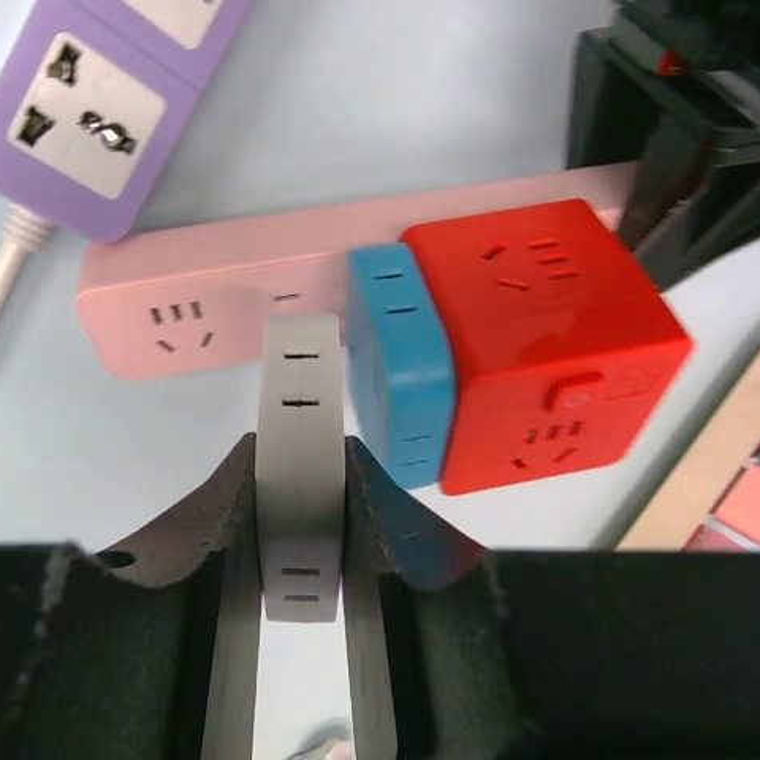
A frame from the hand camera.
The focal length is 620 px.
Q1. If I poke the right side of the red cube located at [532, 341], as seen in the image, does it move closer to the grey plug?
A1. yes

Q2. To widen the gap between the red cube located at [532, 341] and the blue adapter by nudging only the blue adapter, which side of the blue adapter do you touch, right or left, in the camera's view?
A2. right

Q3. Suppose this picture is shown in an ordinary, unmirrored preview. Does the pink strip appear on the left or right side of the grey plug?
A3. left

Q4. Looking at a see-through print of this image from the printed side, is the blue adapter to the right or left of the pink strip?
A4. right

